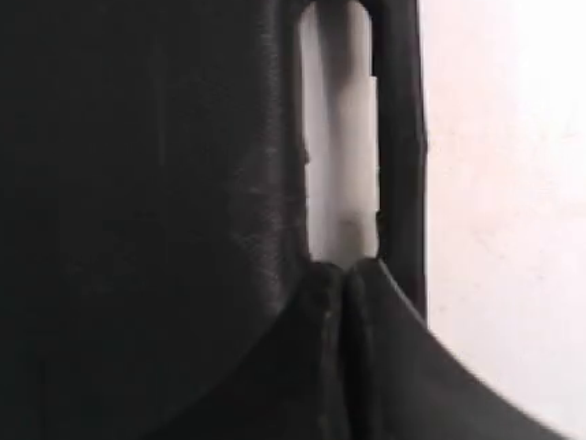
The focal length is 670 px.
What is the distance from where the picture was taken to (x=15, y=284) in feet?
0.65

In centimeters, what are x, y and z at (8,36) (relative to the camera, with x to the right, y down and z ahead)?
(-7.7, -5.0, 18.7)

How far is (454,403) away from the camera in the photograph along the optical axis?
73mm

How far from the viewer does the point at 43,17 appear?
7.33 inches

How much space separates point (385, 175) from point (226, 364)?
0.07 metres

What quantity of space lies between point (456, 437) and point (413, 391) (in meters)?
0.01

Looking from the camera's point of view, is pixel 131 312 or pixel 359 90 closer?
pixel 131 312

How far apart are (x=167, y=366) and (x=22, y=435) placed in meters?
0.05

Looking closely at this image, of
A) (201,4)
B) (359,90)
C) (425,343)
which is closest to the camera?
(425,343)

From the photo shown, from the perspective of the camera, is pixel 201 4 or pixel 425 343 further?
pixel 201 4

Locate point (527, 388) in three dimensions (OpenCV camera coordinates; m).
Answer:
(0.091, 0.065, 0.264)

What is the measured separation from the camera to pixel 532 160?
250mm

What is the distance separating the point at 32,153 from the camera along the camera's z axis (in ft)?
0.63

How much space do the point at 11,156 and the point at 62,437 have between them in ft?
0.26

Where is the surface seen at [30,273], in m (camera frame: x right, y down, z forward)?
(-0.073, 0.014, 0.197)

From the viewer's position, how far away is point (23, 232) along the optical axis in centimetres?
19.5

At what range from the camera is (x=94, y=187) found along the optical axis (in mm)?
192

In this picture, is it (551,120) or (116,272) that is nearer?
(116,272)

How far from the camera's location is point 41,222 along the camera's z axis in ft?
0.64

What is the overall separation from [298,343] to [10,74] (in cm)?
13.9

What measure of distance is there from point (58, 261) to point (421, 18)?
14.9 cm

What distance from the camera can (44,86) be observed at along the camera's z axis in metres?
0.19

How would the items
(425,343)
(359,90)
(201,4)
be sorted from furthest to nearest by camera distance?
(359,90) → (201,4) → (425,343)
